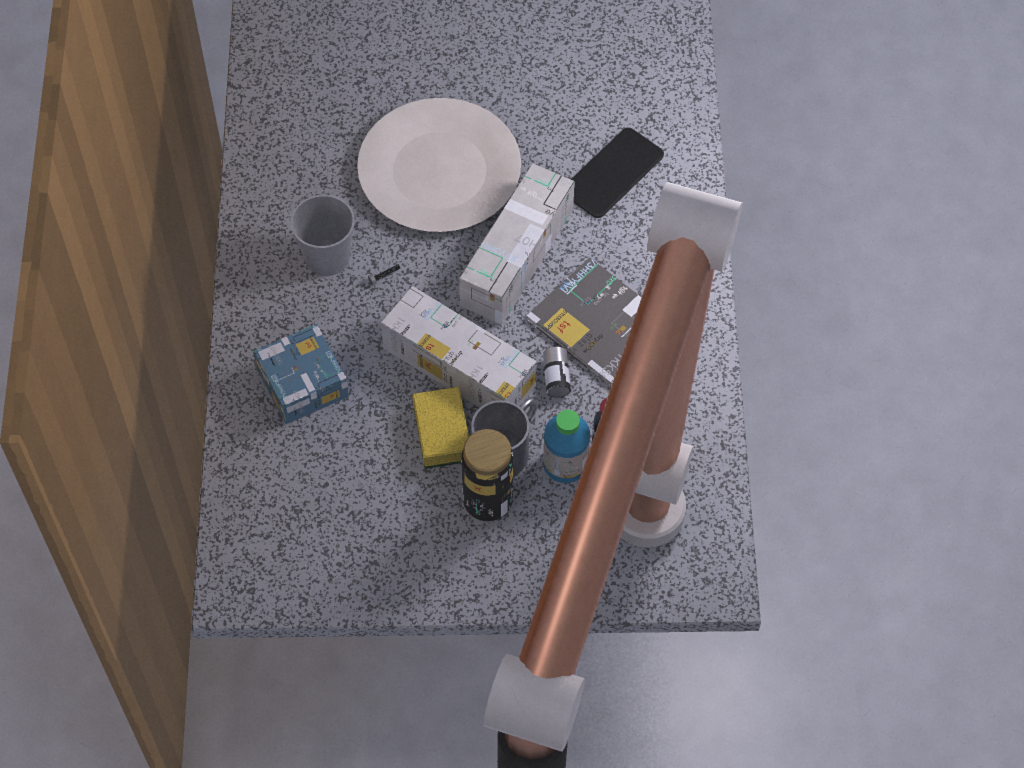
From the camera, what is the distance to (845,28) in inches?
155.20

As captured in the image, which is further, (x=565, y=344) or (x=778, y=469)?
(x=778, y=469)

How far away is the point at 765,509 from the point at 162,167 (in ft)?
3.780

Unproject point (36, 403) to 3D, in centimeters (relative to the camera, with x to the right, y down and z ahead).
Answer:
(-51.4, 2.1, 220.6)

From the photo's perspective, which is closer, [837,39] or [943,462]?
[943,462]

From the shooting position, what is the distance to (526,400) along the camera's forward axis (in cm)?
268.0

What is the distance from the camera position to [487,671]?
3.291 meters

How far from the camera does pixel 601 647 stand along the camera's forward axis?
3312mm

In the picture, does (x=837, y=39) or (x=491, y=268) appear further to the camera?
(x=837, y=39)

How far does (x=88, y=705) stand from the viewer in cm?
326.0

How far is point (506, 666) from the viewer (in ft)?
6.696

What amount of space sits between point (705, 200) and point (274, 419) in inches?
32.79

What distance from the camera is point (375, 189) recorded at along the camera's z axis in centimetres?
290.9

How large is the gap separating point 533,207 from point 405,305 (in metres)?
0.235

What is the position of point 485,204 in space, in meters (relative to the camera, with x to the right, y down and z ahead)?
(-0.038, -0.255, 2.900)

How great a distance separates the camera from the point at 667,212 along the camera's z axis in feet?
7.009

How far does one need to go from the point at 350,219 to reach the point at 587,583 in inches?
35.96
